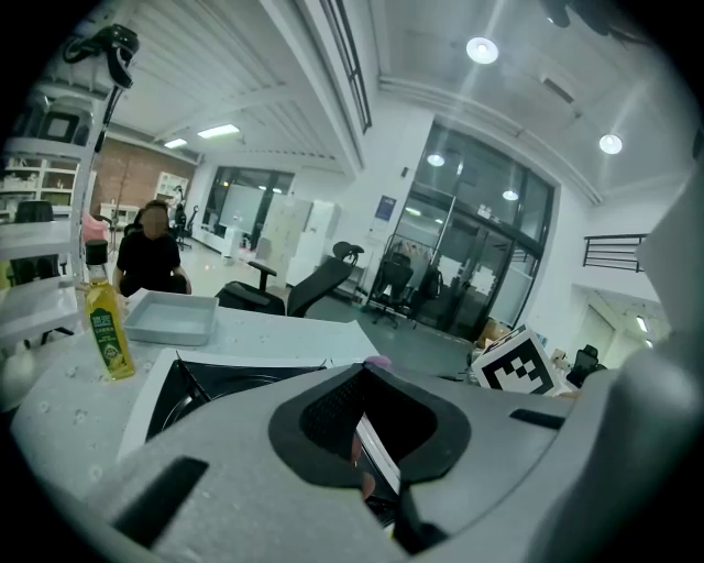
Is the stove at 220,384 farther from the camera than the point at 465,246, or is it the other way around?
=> the point at 465,246
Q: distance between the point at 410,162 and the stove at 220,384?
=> 382 centimeters
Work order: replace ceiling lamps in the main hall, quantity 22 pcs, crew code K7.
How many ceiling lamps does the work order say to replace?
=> 22 pcs
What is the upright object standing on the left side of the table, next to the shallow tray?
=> A bottle of yellow oil
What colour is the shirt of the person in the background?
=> Black
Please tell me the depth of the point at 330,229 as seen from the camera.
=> 294 centimeters
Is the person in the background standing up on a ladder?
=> No, the person is low down behind the table, with no ladder under them.
